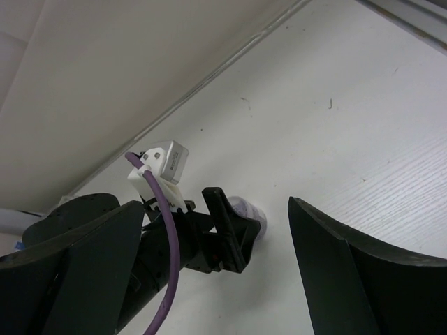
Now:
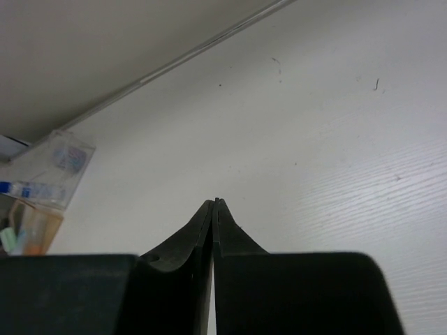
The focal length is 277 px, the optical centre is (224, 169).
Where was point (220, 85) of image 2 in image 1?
[201, 129]
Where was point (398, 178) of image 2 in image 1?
[363, 180]
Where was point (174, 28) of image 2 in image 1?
[156, 89]
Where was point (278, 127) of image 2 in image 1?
[255, 156]
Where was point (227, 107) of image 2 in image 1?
[210, 147]
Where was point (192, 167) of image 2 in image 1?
hidden
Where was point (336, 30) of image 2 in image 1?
[290, 65]
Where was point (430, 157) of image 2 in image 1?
[386, 156]
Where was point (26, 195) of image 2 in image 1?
hidden
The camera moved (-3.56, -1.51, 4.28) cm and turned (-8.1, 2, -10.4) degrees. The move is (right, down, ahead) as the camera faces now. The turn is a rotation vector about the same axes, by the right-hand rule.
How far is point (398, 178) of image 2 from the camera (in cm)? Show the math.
In image 1: (363, 180)
Lens distortion: small
Without the rotation = (363, 180) rotated by (8.1, -2, 10.4) degrees = (350, 165)
Shift in x = 350 - 398 = -48 px
Pixels from centre = 350 - 224 = 126 px
Depth = (focal length * move right - pixels from centre * move ahead) / shift = (277 * (-3.56) - 126 * 4.28) / (-48) = (-986.12 - 539.28) / (-48) = -1525.4 / (-48) = 31.8 cm
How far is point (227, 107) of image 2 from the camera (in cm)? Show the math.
In image 1: (210, 147)
Lens distortion: small
Without the rotation = (210, 147) rotated by (8.1, -2, 10.4) degrees = (208, 104)
Shift in x = 208 - 227 = -19 px
Pixels from centre = 208 - 224 = -16 px
Depth = (focal length * move right - pixels from centre * move ahead) / shift = (277 * (-3.56) - (-16) * 4.28) / (-19) = (-986.12 - (-68.48)) / (-19) = -917.64 / (-19) = 48.3 cm
